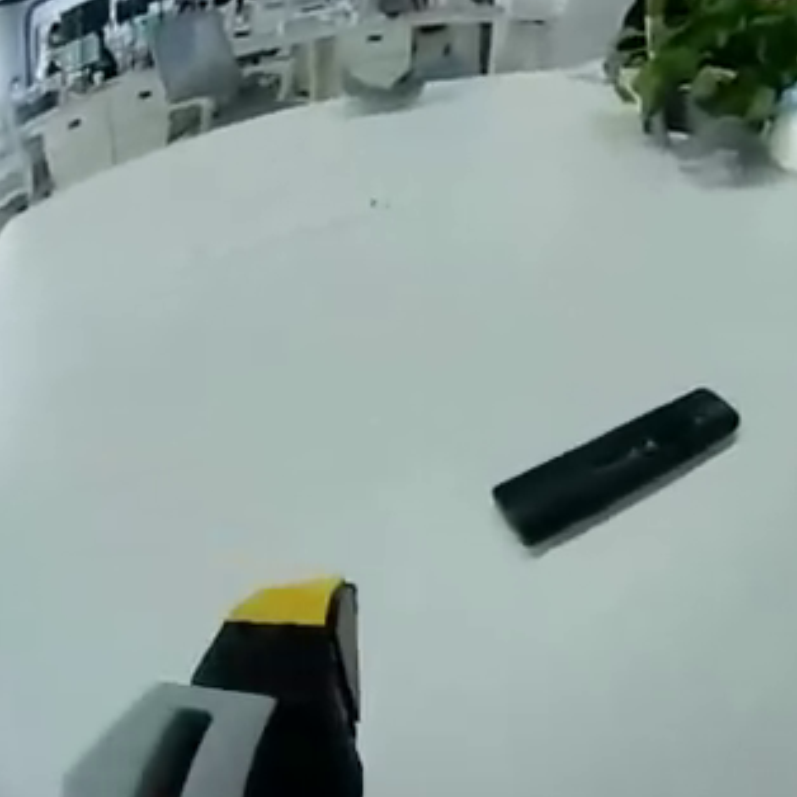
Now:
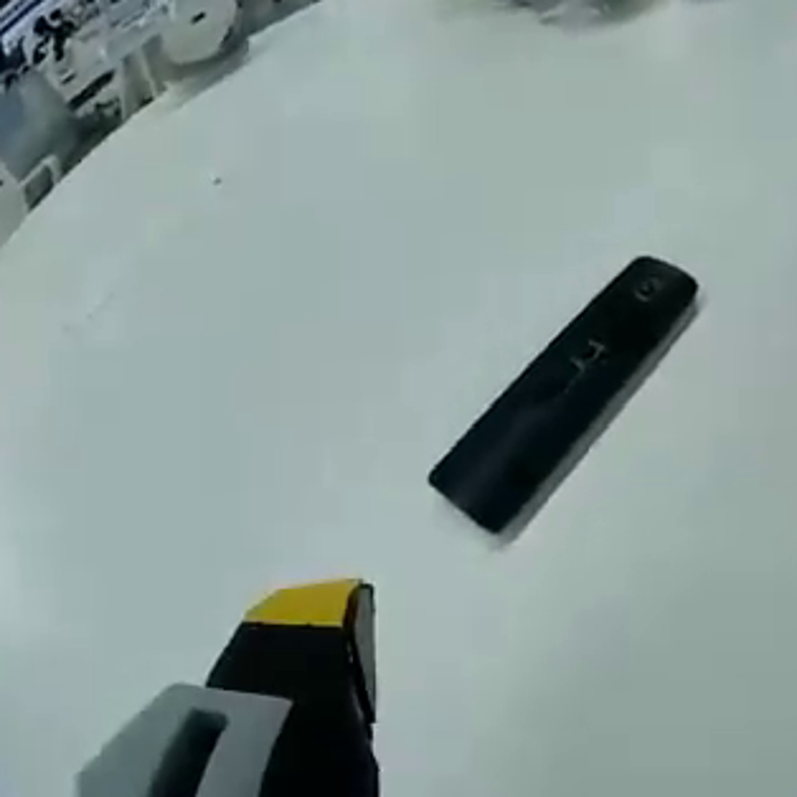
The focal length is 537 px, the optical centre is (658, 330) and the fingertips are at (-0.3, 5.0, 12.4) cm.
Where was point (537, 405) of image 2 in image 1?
[592, 467]
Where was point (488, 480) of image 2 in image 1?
[540, 506]
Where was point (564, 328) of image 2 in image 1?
[628, 422]
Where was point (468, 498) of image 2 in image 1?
[519, 513]
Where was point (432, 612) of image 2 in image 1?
[461, 596]
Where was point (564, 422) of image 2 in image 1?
[610, 485]
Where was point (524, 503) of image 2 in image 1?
[561, 530]
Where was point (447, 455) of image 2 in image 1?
[513, 479]
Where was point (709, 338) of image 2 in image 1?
[741, 461]
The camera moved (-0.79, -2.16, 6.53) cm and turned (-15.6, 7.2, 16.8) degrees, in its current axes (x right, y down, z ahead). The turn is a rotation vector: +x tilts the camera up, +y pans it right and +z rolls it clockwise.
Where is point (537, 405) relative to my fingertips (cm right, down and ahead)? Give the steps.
In image 1: (592, 467)
Lens distortion: small
Corrected for the turn = (592, 467) rotated by (15.6, -7.2, -16.8) degrees = (547, 344)
Shift in y = 344 - 405 = -61 px
Pixels from centre = 344 - 330 = 14 px
Depth = (focal length · move down - pixels from centre · move ahead) / shift = (537 · (-2.16) - 14 · 6.53) / (-61) = (-1159.92 - 91.42) / (-61) = -1251.34 / (-61) = 20.5 cm
Right of the camera = (x - centre x) · depth / focal length = (537 - 658) · 20.5 / 537 = -4.6 cm
Down from the camera = (y - centre y) · depth / focal length = (405 - 330) · 20.5 / 537 = 2.9 cm
Offset = (right, down, depth) - fingertips = (-4.6, 2.9, 20.5) - (-0.3, 5.0, 12.4) = (-4.3, -2.1, 8.1) cm
Between the fingers? no
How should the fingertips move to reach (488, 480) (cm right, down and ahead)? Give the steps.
In image 1: (540, 506)
Lens distortion: small
Corrected for the turn = (540, 506) rotated by (15.6, -7.2, -16.8) degrees = (511, 394)
Shift in y = 394 - 480 = -86 px
Pixels from centre = 394 - 330 = 64 px
Depth = (focal length · move down - pixels from centre · move ahead) / shift = (537 · (-2.16) - 64 · 6.53) / (-86) = (-1159.92 - 417.92) / (-86) = -1577.84 / (-86) = 18.3 cm
Right of the camera ≈ -6.2 cm
Down from the camera ≈ 5.5 cm
Offset = (right, down, depth) - fingertips = (-6.2, 5.5, 18.3) - (-0.3, 5.0, 12.4) = (-5.9, 0.5, 5.9) cm
Between the fingers? no
